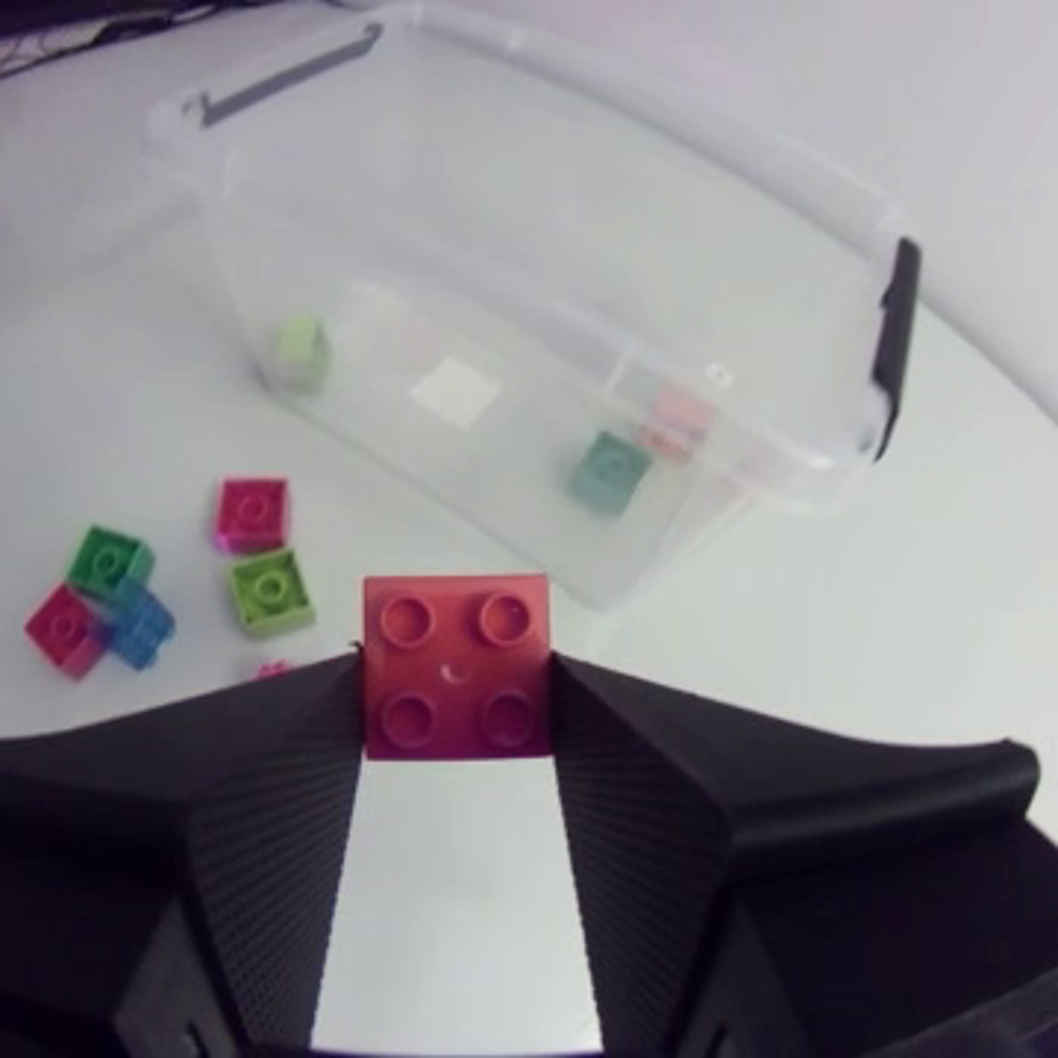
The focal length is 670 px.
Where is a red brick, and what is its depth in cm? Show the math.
Position in the image: (456, 662)
Edges: (456, 577), (456, 759)
Size in pixels = 759 - 577 = 182 px
Actual size: about 2.9 cm
Depth = focal length * actual size / size in pixels = 670 * 2.9 / 182 = 10.7 cm
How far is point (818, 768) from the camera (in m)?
0.05
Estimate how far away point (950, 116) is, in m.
0.37
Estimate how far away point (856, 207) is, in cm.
23.9
